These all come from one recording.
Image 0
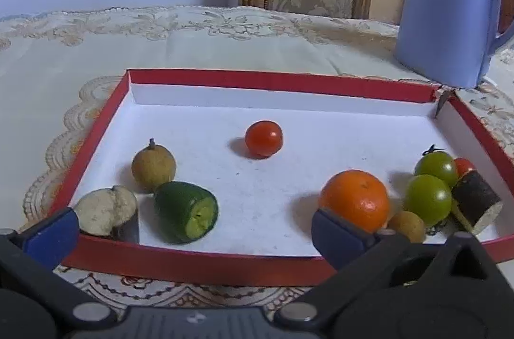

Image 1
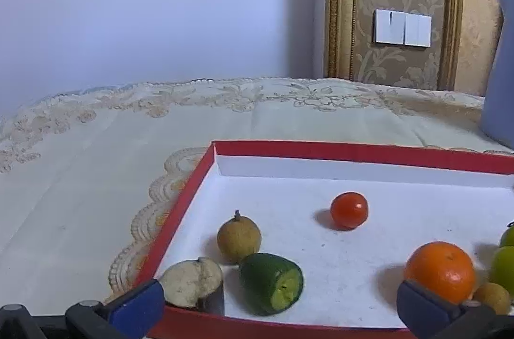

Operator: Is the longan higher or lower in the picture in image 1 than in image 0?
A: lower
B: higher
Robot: A: lower
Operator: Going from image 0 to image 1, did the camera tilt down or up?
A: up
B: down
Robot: A: up
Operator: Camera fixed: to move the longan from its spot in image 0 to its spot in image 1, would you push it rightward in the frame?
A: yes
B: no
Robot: A: yes
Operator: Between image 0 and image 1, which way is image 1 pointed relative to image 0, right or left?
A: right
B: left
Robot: B: left
